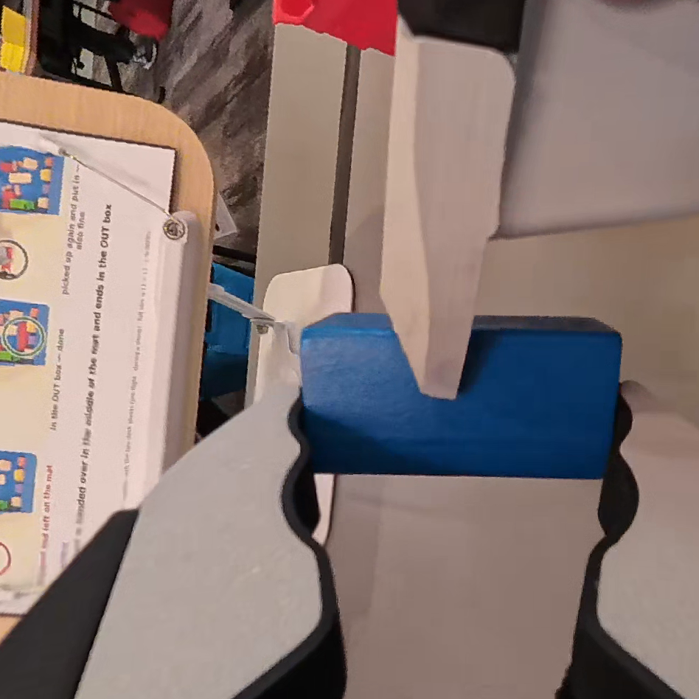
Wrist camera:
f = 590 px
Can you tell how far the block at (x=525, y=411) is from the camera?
About 10.8 centimeters.
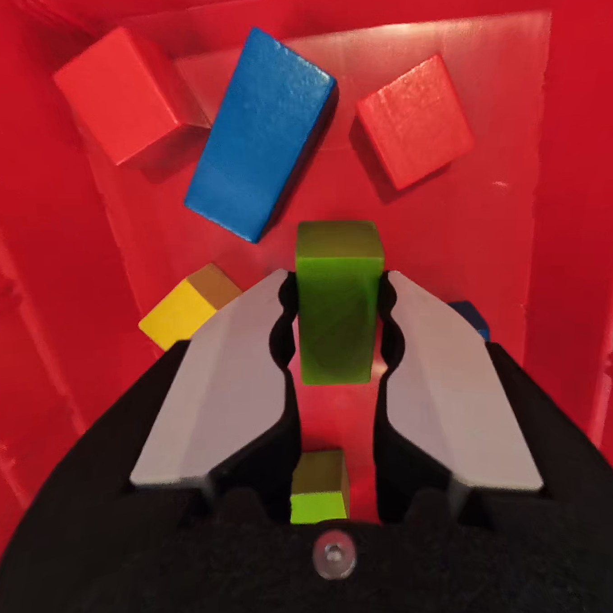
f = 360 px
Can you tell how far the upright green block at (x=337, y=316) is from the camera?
About 13.1 centimeters.
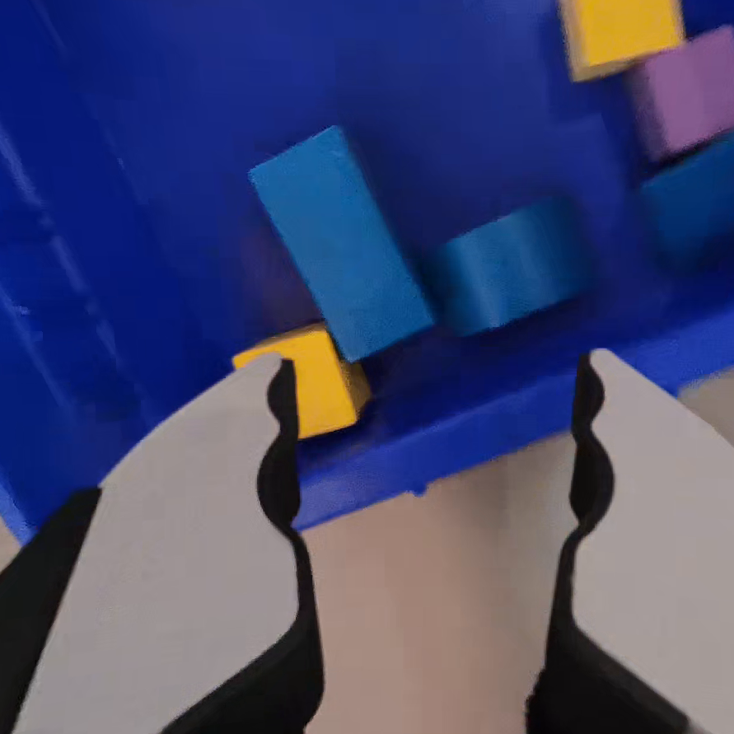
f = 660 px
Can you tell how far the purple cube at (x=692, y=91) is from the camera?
About 17.3 centimeters.
